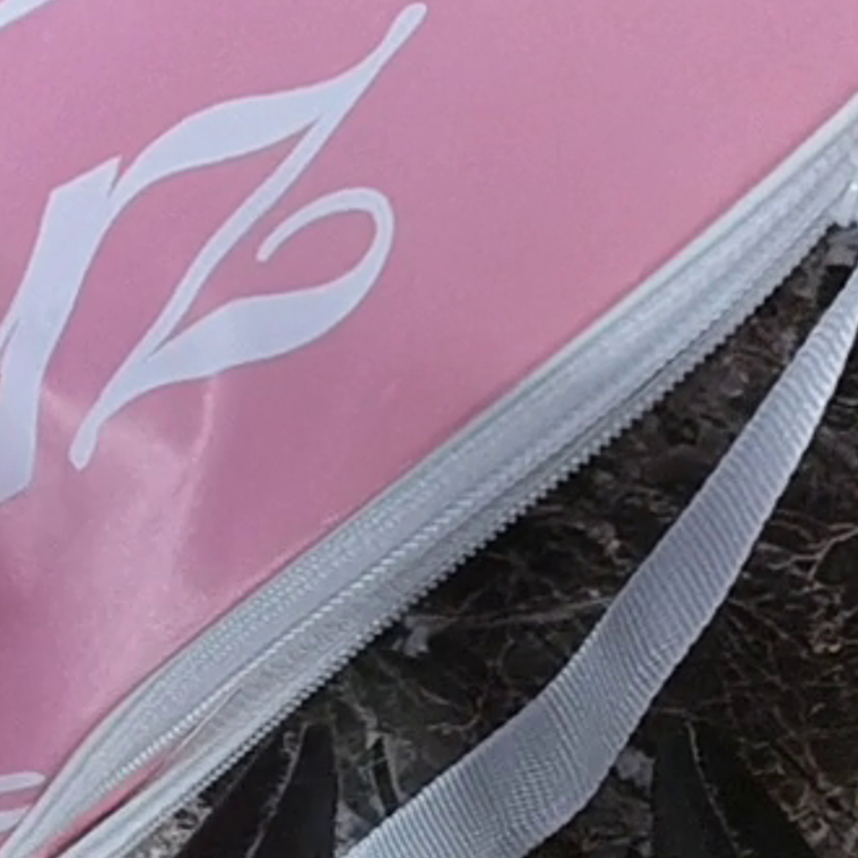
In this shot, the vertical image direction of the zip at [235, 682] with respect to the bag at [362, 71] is down.
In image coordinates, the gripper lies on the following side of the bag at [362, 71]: right.
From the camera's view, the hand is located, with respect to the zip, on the right.
